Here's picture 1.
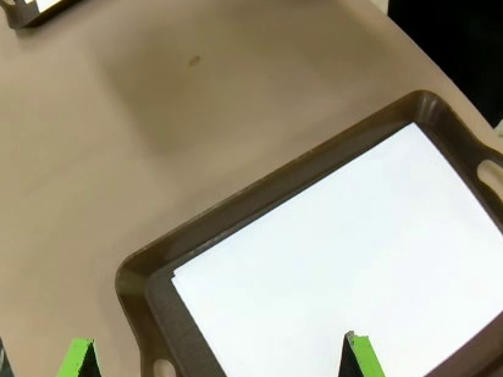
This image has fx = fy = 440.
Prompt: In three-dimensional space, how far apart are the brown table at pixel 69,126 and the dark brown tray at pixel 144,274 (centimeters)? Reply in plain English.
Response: Straight-line distance, the brown table at pixel 69,126 to the dark brown tray at pixel 144,274: 23.0 cm.

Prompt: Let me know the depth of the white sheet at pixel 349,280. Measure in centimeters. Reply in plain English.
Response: The camera sees the white sheet at pixel 349,280 at a depth of 40.1 cm.

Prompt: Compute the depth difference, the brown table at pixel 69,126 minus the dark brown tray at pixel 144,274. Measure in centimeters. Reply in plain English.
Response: The range offset of the brown table at pixel 69,126 beyond the dark brown tray at pixel 144,274 is 10.1 cm.

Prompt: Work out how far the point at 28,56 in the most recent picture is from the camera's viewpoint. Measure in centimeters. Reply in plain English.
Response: The distance between the camera and the point at 28,56 in the most recent picture comes out to 58.4 cm.

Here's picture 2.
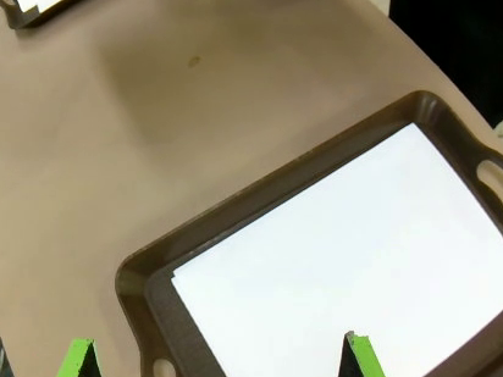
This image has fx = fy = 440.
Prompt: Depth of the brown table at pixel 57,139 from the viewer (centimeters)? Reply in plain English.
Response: The z-distance from the camera to the brown table at pixel 57,139 is 51.7 cm.

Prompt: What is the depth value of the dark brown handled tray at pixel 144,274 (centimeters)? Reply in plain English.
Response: The dark brown handled tray at pixel 144,274 sits 42.0 cm from the camera.

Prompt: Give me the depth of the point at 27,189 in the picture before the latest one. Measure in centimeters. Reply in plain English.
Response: The camera sees the point at 27,189 in the picture before the latest one at a depth of 49.5 cm.

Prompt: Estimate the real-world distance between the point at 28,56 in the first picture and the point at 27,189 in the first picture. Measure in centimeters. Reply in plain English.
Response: The Euclidean distance from the point at 28,56 in the first picture to the point at 27,189 in the first picture measures 22.8 cm.

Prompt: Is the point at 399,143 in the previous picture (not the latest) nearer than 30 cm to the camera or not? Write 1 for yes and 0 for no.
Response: 0

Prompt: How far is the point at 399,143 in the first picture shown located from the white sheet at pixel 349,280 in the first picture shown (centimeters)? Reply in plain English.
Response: A string stretched from the point at 399,143 in the first picture shown to the white sheet at pixel 349,280 in the first picture shown would measure 15.5 cm.

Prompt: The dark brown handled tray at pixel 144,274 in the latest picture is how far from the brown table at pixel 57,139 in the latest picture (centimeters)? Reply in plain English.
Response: The dark brown handled tray at pixel 144,274 in the latest picture lies at a distance from the brown table at pixel 57,139 in the latest picture of about 22.5 cm.

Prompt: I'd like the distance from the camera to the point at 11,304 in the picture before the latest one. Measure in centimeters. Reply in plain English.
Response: In camera coordinates, the point at 11,304 in the picture before the latest one has a depth of 44.1 cm.

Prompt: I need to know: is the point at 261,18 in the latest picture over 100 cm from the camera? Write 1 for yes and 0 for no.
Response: 0

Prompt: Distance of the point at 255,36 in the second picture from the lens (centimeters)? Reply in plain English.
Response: The camera sees the point at 255,36 in the second picture at a depth of 53.3 cm.

